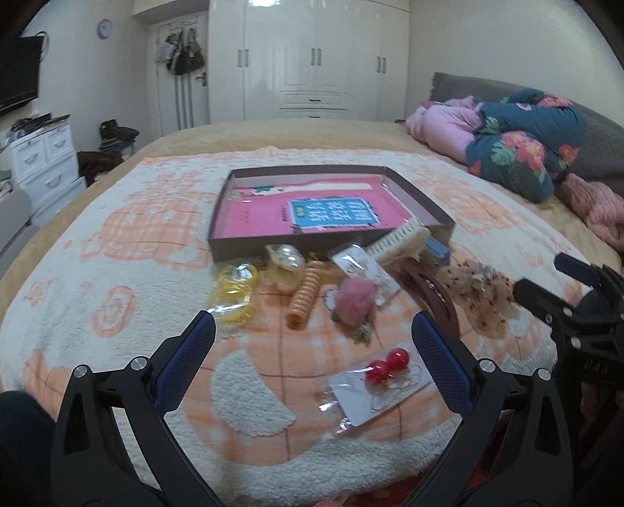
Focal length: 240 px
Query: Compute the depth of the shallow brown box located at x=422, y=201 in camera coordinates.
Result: 34.3 cm
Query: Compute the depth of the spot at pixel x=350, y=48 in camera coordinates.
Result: 200.1 cm
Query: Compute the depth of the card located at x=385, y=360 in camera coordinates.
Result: 14.2 cm
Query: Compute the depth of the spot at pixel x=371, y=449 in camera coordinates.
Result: 11.3 cm
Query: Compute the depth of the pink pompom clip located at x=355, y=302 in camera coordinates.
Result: 17.2 cm
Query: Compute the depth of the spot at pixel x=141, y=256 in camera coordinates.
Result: 24.7 cm
